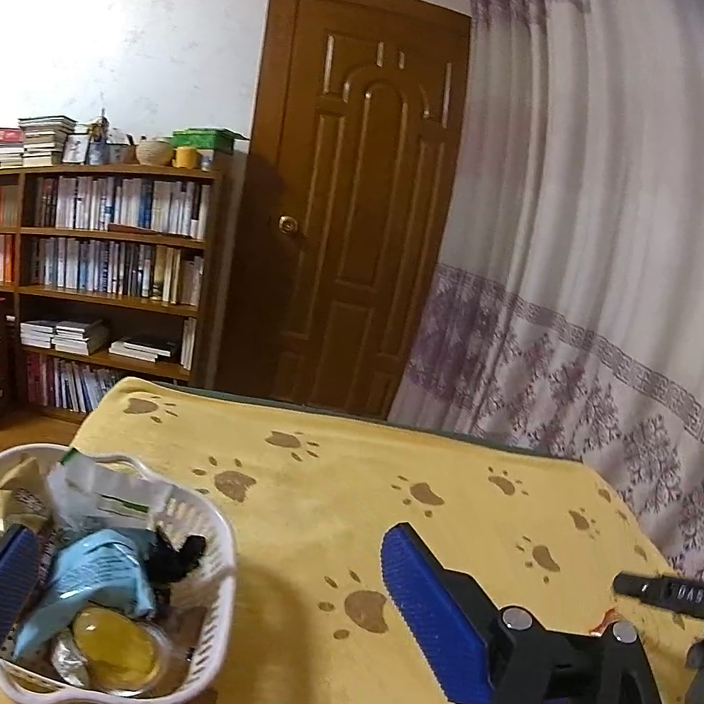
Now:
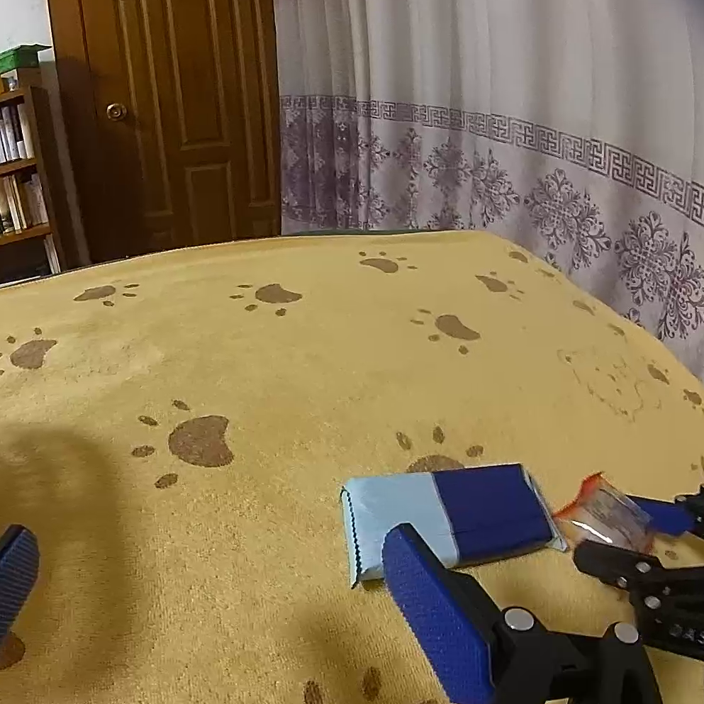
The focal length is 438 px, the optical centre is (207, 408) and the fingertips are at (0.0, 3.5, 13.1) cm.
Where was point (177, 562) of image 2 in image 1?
[343, 694]
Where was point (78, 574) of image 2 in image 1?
[275, 689]
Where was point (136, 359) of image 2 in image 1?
[323, 524]
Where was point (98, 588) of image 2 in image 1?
[288, 702]
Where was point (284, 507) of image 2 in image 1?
[416, 674]
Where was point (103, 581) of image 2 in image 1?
[292, 698]
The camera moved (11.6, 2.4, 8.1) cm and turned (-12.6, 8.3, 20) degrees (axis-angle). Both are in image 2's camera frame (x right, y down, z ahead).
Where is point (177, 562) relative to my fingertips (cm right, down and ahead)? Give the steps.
Match in image 1: (343, 694)
Lens distortion: too large to triangulate
Depth ≈ 19.5 cm
Right of the camera ≈ -1.4 cm
Down from the camera ≈ 7.2 cm
Offset = (right, down, depth) - fingertips = (-1.4, 7.2, 19.5) - (0.0, 3.5, 13.1) = (-1.4, 3.7, 6.4) cm
Between the fingers? no
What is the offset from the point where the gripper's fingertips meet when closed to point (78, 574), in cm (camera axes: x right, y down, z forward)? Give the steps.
Match in image 1: (275, 689)
Lens distortion: too large to triangulate
Depth ≈ 18.9 cm
Right of the camera ≈ -6.1 cm
Down from the camera ≈ 7.8 cm
Offset = (right, down, depth) - fingertips = (-6.1, 7.8, 18.9) - (0.0, 3.5, 13.1) = (-6.1, 4.3, 5.8) cm
Between the fingers? no
